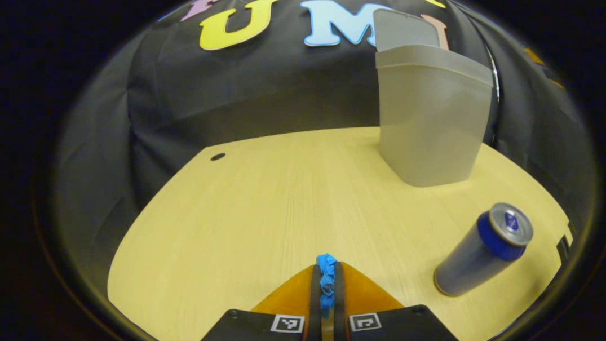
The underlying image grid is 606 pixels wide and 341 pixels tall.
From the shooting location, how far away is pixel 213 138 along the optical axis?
0.714 metres

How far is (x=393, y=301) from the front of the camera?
0.206 ft

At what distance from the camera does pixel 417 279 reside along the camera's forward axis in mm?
137

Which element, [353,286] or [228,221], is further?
[228,221]

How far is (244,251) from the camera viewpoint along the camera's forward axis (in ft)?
0.720

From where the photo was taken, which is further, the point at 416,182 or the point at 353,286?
the point at 416,182

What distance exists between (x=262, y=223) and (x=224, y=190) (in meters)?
0.163

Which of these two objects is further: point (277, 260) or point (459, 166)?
point (459, 166)

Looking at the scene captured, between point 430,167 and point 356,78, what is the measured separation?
0.496m

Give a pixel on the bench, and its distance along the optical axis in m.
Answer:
(257, 206), 0.311 m

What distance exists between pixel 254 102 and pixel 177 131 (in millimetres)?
407

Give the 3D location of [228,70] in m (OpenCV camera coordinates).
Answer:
(-0.299, -0.446, 0.560)

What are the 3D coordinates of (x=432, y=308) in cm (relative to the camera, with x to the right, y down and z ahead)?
(13.3, 16.3, 9.6)

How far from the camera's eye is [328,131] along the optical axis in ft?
2.190

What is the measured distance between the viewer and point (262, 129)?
2.299 feet

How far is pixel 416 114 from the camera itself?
0.772 feet

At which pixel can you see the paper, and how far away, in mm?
[326, 279], 101 mm

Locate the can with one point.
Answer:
(482,250)

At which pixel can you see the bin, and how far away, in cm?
(431, 122), 22.4 cm

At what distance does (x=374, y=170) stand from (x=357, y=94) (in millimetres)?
415

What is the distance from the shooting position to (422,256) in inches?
6.49
